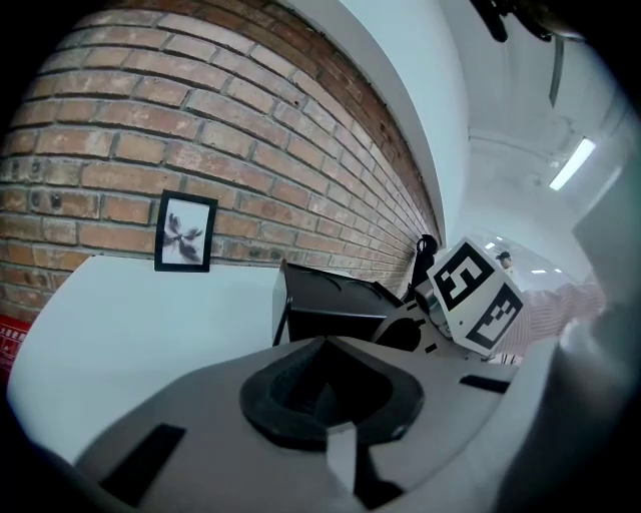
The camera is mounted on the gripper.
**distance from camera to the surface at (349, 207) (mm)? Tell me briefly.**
The surface at (349, 207) lies at roughly 535 mm from the camera.

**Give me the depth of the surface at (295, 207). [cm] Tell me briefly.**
Seen from the camera, the surface at (295, 207) lies at a depth of 40 cm.

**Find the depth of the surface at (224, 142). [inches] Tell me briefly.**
The depth of the surface at (224, 142) is 9 in.

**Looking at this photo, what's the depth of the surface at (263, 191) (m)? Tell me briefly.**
The estimated depth of the surface at (263, 191) from the camera is 0.33 m.

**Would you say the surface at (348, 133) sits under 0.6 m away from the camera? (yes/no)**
Yes

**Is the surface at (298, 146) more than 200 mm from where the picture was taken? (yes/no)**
Yes

